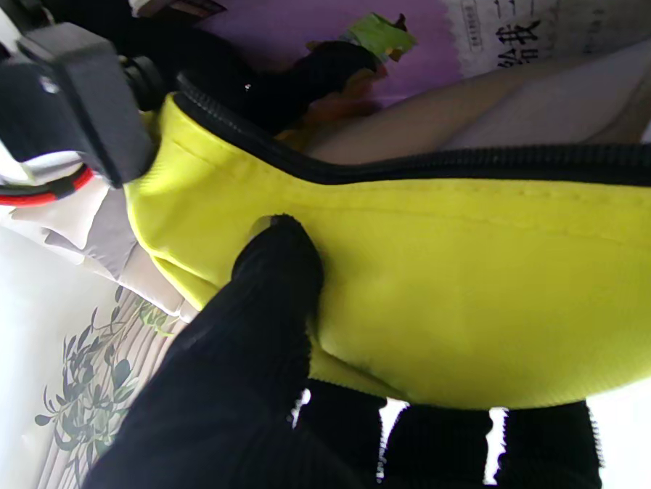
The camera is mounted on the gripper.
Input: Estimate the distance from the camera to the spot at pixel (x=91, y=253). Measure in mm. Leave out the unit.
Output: 845
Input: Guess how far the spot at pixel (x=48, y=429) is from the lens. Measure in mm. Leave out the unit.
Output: 726
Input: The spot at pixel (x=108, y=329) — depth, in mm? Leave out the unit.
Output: 761
